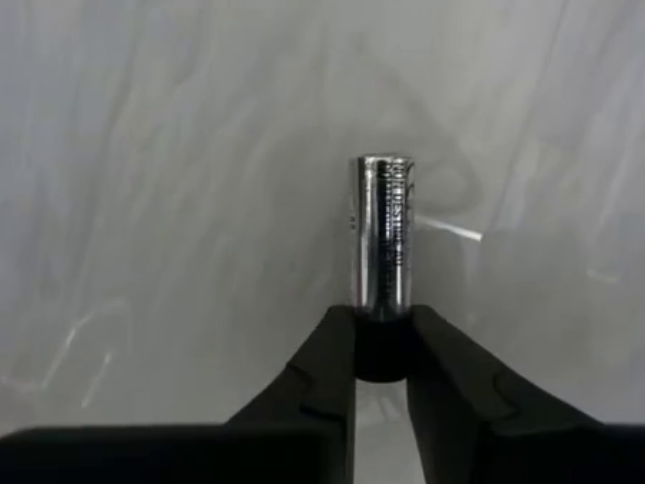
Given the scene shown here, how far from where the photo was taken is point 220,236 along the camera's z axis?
113 mm

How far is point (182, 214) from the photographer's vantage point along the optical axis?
0.370ft

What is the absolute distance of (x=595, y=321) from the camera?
11.2 centimetres

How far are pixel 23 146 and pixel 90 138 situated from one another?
0.02 meters

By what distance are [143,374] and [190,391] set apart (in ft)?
0.04

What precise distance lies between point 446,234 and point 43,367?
10.7 cm

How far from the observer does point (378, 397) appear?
117 millimetres

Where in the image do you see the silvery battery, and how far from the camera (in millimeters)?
(385, 251), 96 millimeters

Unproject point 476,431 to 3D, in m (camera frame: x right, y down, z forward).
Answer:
(0.021, 0.025, 0.061)

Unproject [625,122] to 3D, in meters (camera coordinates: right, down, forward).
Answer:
(0.071, -0.028, 0.106)

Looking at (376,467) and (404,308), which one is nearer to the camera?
(404,308)

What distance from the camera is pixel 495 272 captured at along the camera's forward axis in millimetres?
112

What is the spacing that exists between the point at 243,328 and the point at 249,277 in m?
0.01

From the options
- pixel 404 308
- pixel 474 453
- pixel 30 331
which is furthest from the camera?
pixel 30 331

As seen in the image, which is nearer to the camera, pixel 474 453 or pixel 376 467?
pixel 474 453

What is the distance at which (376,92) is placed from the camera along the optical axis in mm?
107

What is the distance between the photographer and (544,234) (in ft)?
0.36

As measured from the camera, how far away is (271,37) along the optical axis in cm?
10.6
